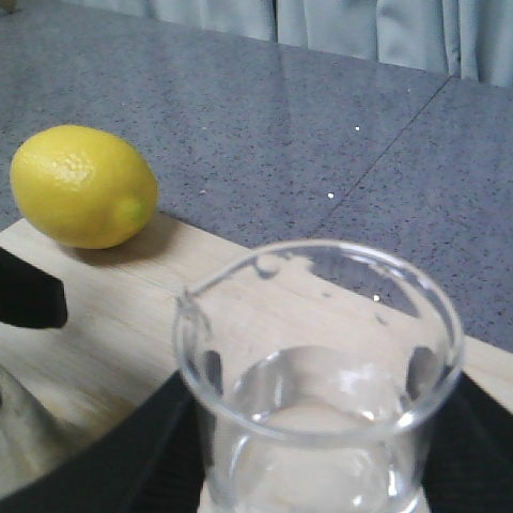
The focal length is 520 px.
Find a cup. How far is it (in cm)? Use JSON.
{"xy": [320, 347], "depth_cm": 11.6}
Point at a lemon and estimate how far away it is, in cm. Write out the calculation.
Location: (84, 187)
Endpoints: (68, 245), (97, 129)
Apparent size = sqrt((97 - 68)^2 + (245 - 129)^2) = 120 px
Actual size ≈ 6.4 cm
Distance = focal length * actual size / apparent size = 520 * 6.4 / 120 = 27.7 cm
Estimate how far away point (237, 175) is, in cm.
39.0
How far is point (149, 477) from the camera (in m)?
0.069
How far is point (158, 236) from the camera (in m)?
0.310
